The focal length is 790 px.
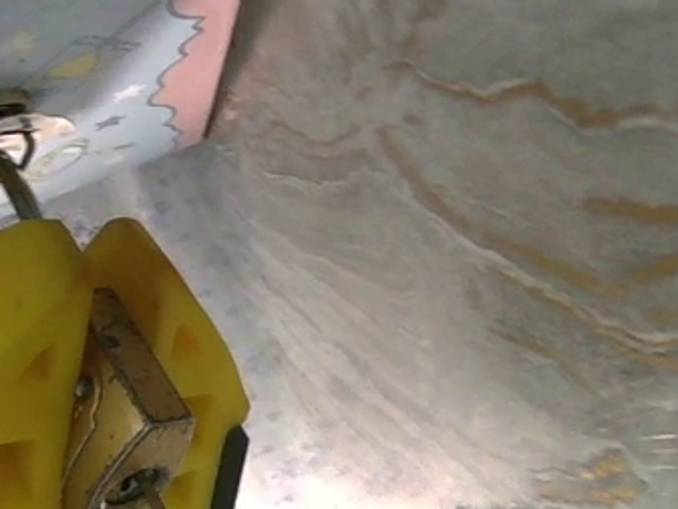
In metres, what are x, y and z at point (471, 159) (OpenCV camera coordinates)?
(0.014, -0.010, 0.089)

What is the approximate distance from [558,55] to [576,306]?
2.4 cm

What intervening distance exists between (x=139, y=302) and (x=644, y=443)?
6.5 cm

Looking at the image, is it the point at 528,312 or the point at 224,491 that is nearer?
the point at 528,312

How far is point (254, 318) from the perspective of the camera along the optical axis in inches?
9.56

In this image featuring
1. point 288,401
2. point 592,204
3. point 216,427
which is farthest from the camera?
point 288,401

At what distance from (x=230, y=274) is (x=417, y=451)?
0.13 m

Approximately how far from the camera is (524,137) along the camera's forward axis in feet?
0.26

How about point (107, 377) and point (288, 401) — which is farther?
point (288, 401)

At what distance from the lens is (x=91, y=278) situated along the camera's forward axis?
0.339 ft

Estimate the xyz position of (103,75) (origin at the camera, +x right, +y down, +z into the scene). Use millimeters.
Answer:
(-40, -30, 133)

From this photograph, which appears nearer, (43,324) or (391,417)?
(43,324)

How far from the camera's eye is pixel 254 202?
186 mm

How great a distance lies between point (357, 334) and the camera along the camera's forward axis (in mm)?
150

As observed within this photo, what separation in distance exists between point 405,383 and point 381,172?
0.04 m

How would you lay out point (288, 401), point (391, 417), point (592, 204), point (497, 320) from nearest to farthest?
1. point (592, 204)
2. point (497, 320)
3. point (391, 417)
4. point (288, 401)

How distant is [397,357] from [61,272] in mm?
61

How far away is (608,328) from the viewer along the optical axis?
77 millimetres

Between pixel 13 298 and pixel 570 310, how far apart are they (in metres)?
0.06

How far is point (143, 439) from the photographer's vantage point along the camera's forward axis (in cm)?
9.7

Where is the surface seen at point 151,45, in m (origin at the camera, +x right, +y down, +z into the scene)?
(-0.031, -0.035, 0.131)

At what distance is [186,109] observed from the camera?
6.81 inches

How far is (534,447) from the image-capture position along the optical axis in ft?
0.33
